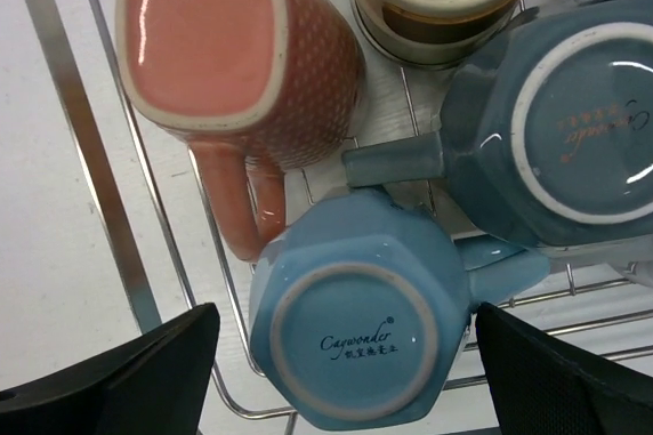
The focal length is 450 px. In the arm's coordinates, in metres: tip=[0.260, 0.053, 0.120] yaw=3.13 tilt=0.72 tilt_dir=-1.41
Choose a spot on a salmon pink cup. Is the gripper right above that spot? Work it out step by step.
Salmon pink cup: at (236, 54)
Going straight down, the gripper lands at: (343, 302)
Gap right in the image ~ -0.026 m
Gap up in the image ~ 0.074 m
Image right, in the arm's axes = (cos(yaw), sin(yaw)) = (cos(3.13), sin(3.13)) = (-1.000, 0.012)
Image up, in the arm's axes = (-sin(yaw), cos(yaw)) = (-0.012, -1.000)
Move = gap right * image right + gap up * image up = -0.026 * (-1.000, 0.012) + 0.074 * (-0.012, -1.000) = (0.025, -0.074) m
Target = tip + move = (0.260, 0.053) + (0.025, -0.074) = (0.285, -0.021) m
Length of the move = sqrt(0.025**2 + (-0.074)**2) = 0.078 m
Lined up (within 0.02 m)? 0.078 >= 0.02, so no
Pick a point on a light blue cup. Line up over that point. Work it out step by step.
Light blue cup: at (356, 328)
Going straight down, the gripper lands at: (343, 302)
Gap right in the image ~ 0.007 m
Gap up in the image ~ -0.001 m
Image right, in the arm's axes = (cos(yaw), sin(yaw)) = (cos(3.13), sin(3.13)) = (-1.000, 0.012)
Image up, in the arm's axes = (-sin(yaw), cos(yaw)) = (-0.012, -1.000)
Move = gap right * image right + gap up * image up = 0.007 * (-1.000, 0.012) + (-0.001) * (-0.012, -1.000) = (-0.007, 0.001) m
Target = tip + move = (0.260, 0.053) + (-0.007, 0.001) = (0.253, 0.054) m
Length of the move = sqrt((-0.007)**2 + 0.001**2) = 0.007 m
Lined up before moving (within 0.02 m)? 0.007 < 0.02, so yes
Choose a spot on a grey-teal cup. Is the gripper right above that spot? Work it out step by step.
Grey-teal cup: at (589, 126)
Going straight down, the gripper lands at: (343, 302)
Gap right in the image ~ 0.064 m
Gap up in the image ~ 0.054 m
Image right, in the arm's axes = (cos(yaw), sin(yaw)) = (cos(3.13), sin(3.13)) = (-1.000, 0.012)
Image up, in the arm's axes = (-sin(yaw), cos(yaw)) = (-0.012, -1.000)
Move = gap right * image right + gap up * image up = 0.064 * (-1.000, 0.012) + 0.054 * (-0.012, -1.000) = (-0.065, -0.053) m
Target = tip + move = (0.260, 0.053) + (-0.065, -0.053) = (0.195, 0.000) m
Length of the move = sqrt((-0.065)**2 + (-0.053)**2) = 0.084 m
Lined up (within 0.02 m)? 0.084 >= 0.02, so no
